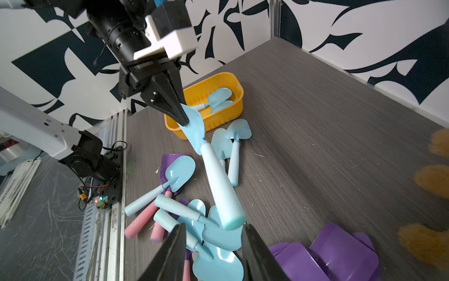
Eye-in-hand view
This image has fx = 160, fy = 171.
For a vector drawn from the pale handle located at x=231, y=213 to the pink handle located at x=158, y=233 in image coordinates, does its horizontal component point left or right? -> Left
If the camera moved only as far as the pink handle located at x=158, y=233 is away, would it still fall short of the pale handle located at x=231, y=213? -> No
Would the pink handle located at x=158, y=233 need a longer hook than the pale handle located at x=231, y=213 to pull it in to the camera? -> Yes
